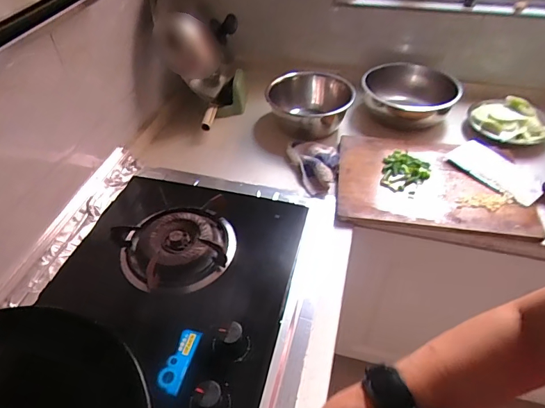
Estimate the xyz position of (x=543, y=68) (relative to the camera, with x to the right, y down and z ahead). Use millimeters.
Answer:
(729, -366, 1105)

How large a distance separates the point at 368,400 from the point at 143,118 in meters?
0.909

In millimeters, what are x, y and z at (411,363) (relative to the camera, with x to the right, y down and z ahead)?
(133, 153, 388)

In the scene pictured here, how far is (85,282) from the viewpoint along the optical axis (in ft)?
2.347

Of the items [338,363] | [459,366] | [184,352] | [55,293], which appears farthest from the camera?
[338,363]

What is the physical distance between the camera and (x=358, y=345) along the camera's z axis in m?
1.227

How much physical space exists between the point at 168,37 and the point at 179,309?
0.635 metres

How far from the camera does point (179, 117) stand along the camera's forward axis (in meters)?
1.060

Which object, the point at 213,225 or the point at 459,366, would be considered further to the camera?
the point at 213,225

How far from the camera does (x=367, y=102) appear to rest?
1058 mm

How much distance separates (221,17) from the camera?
1522 millimetres

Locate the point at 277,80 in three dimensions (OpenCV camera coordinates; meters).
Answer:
(0.013, -0.327, 1.062)

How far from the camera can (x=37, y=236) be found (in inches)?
28.06

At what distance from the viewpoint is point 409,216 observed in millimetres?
792

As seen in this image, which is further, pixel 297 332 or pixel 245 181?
pixel 245 181

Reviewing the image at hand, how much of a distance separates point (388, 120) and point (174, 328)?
2.356 feet

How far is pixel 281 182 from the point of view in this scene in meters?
0.899

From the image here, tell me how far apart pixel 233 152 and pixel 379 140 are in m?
0.356

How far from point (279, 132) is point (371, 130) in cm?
23.2

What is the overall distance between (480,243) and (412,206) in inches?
5.82

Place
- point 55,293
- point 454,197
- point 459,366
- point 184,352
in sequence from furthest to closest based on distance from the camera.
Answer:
point 454,197 > point 55,293 > point 184,352 > point 459,366

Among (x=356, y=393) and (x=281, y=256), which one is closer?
(x=356, y=393)

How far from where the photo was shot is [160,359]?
690 millimetres
